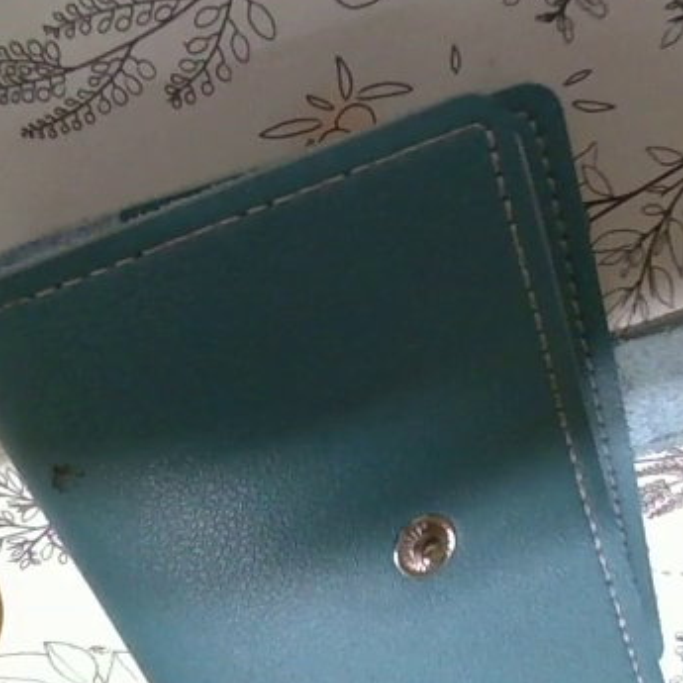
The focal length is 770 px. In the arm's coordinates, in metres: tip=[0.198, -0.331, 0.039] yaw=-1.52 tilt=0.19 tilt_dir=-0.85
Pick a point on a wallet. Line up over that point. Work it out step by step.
Wallet: at (307, 402)
Going straight down, the gripper lands at: (360, 548)
Offset right in the picture ≈ -0.006 m
Offset up in the picture ≈ 0.022 m
Picture right, in the arm's axes = (cos(yaw), sin(yaw)) = (cos(-1.52), sin(-1.52)) = (0.051, -0.999)
Picture up, in the arm's axes = (-sin(yaw), cos(yaw)) = (0.999, 0.051)
Move = offset right · picture right + offset up · picture up = -0.006 · (0.051, -0.999) + 0.022 · (0.999, 0.051) = (0.022, 0.007) m
Target = tip + move = (0.198, -0.331) + (0.022, 0.007) = (0.220, -0.324) m
Length of the move = √(0.022² + 0.007²) = 0.023 m
Lined up before moving (within 0.02 m)? 0.023 ≥ 0.02, so no
